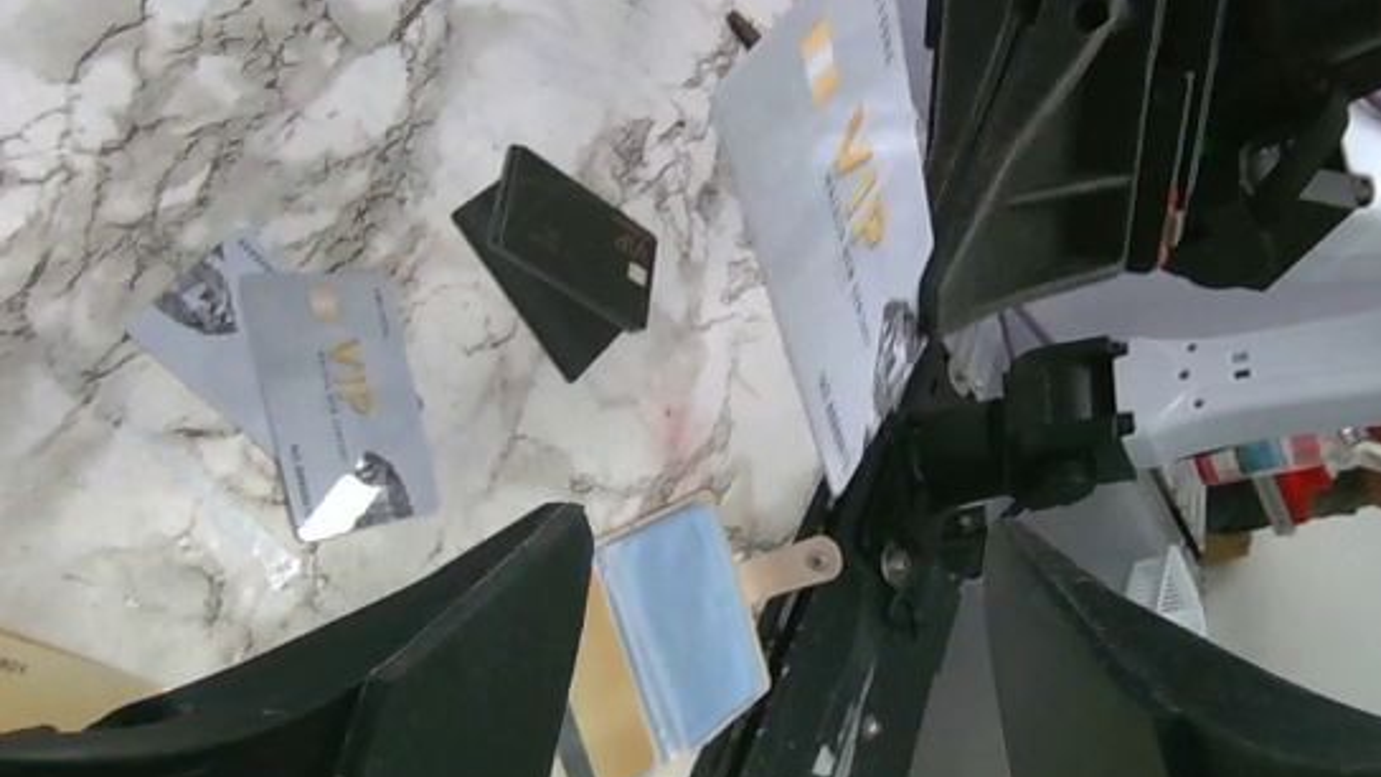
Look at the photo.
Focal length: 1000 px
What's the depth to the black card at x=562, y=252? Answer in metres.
Around 0.440 m
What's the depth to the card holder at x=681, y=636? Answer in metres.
Around 0.438 m
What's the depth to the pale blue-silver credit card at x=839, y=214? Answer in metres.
Around 0.161 m
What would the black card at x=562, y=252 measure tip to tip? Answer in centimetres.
Around 8.6 cm
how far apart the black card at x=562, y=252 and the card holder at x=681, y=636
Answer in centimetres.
Around 17.7 cm
